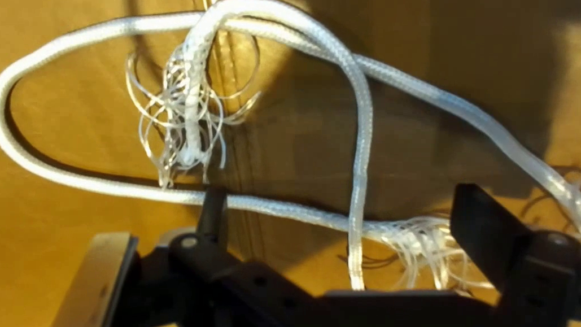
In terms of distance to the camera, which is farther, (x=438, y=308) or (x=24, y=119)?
(x=24, y=119)

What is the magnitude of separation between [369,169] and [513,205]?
0.07 m

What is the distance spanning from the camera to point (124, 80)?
6.74 inches

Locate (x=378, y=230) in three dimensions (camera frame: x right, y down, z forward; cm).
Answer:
(4.1, 3.1, 19.6)

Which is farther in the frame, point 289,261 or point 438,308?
point 289,261

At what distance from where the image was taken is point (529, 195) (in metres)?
0.19

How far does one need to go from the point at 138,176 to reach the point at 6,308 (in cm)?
11.8

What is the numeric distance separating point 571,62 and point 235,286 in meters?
0.15

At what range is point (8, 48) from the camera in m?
0.17

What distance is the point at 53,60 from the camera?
0.17 metres

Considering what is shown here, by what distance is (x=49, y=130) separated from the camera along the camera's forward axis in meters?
0.18

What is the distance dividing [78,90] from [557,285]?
0.18m

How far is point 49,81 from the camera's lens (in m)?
0.17

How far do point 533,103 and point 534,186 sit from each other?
1.55 inches

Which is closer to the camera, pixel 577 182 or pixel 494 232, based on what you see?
pixel 494 232

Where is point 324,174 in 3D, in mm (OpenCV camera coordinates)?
(15, 5, 189)

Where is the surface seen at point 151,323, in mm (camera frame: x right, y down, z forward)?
(-36, 42, 107)

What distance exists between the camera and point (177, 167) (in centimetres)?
18.8

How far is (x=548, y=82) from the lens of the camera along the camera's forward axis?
6.62 inches

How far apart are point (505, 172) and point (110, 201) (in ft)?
0.60

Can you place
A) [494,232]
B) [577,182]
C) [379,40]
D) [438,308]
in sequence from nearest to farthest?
1. [438,308]
2. [494,232]
3. [379,40]
4. [577,182]

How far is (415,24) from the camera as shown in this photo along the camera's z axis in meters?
0.16

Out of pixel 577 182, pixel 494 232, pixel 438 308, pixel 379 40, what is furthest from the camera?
pixel 577 182
